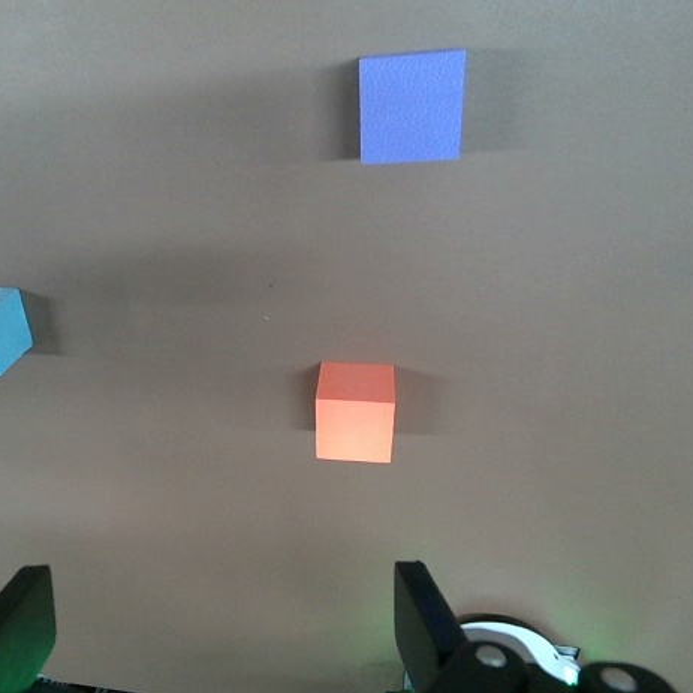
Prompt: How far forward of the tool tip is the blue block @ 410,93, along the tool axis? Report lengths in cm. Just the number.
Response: 20.8

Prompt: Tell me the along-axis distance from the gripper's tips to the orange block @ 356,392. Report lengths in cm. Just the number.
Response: 31.1

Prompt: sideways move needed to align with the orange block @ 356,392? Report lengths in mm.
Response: right: 91

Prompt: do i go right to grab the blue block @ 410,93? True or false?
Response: True

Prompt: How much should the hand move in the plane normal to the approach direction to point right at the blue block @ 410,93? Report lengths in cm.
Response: right: 10.2, up: 19.9

